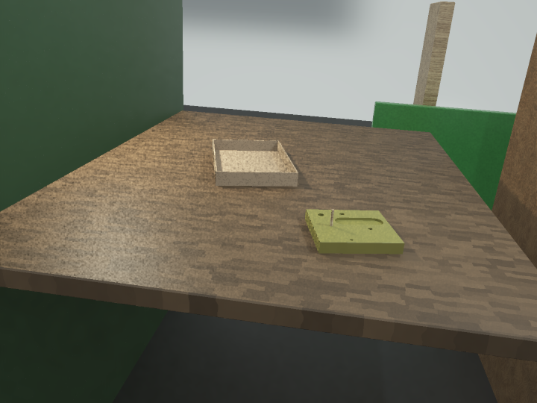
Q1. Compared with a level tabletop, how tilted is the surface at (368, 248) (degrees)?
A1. 90°

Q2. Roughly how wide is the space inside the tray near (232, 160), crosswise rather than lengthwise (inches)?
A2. 6.2 inches

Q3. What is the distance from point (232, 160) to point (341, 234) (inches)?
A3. 17.4 inches

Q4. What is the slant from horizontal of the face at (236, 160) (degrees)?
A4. 0°

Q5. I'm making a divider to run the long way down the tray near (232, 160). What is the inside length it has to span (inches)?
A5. 9.7 inches

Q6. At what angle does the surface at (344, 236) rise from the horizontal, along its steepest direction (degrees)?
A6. 0°

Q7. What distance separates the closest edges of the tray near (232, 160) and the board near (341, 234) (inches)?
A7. 6.3 inches

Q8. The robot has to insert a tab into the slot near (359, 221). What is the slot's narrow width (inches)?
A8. 1.1 inches

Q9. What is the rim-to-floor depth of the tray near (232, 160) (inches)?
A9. 1.0 inches

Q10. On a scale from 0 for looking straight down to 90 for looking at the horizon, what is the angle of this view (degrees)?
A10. 68°

